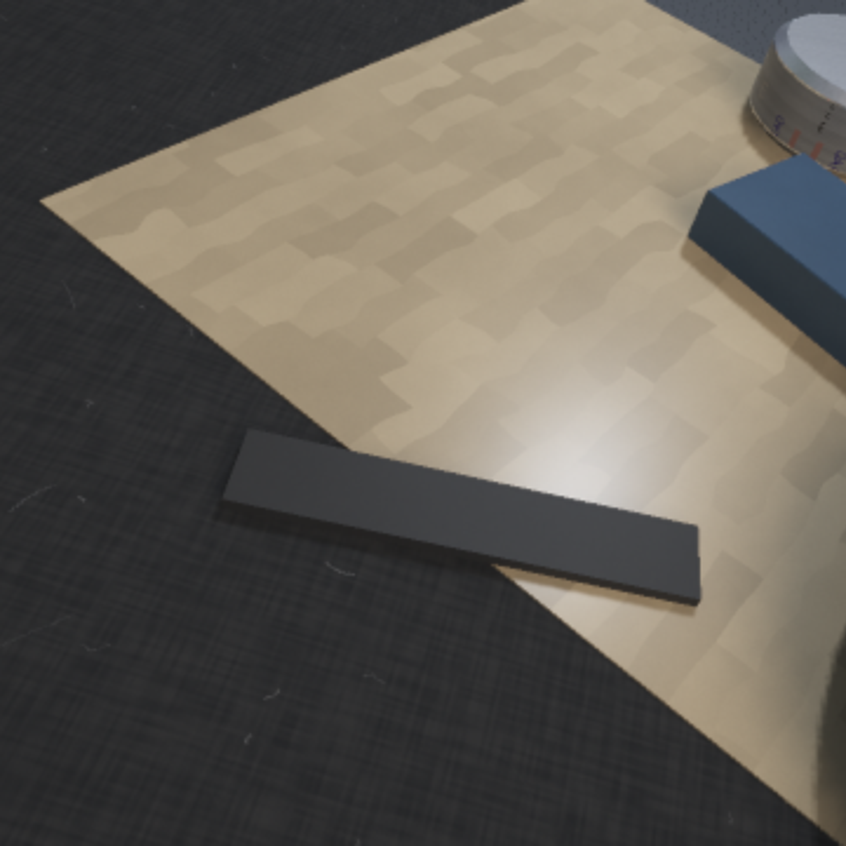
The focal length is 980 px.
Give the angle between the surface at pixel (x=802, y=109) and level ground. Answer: roughly 90 deg
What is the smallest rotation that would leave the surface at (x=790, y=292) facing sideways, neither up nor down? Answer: roughly 0 deg
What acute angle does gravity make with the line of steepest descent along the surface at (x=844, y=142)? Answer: roughly 0 deg
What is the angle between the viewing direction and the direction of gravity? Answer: roughly 42 deg
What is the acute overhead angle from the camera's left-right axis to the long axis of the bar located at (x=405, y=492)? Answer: roughly 9 deg
